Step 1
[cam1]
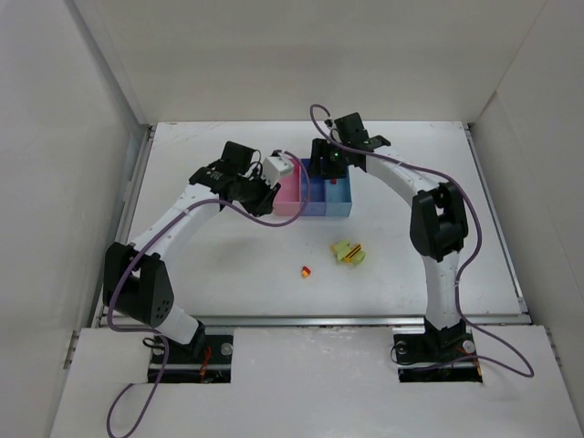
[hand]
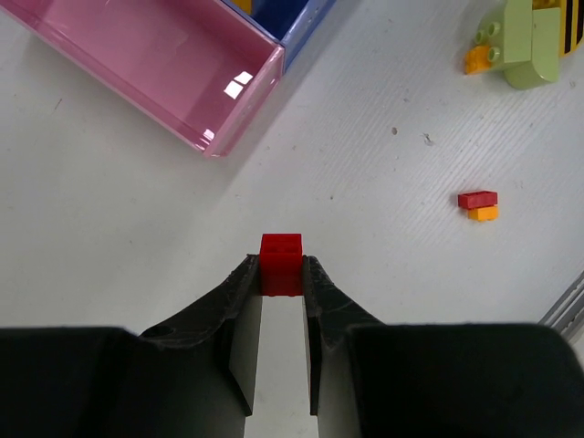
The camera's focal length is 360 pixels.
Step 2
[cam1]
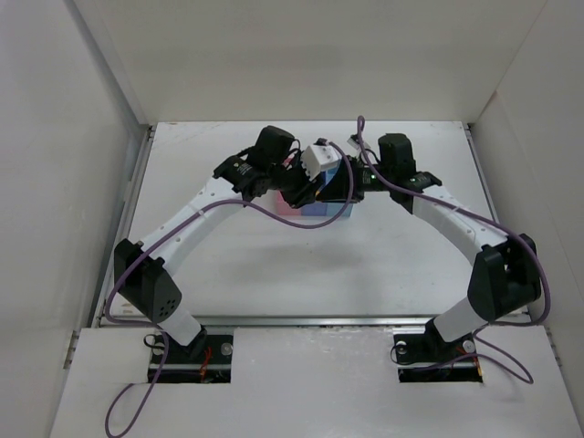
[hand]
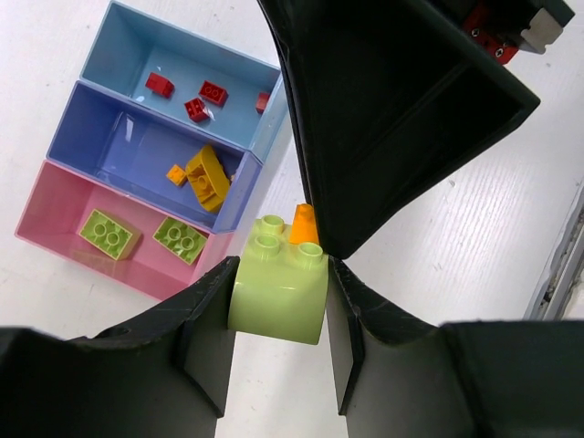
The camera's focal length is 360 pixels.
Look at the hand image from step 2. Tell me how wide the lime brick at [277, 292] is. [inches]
about 1.2 inches
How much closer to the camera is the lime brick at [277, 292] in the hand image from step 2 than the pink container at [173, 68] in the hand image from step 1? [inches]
5.6 inches
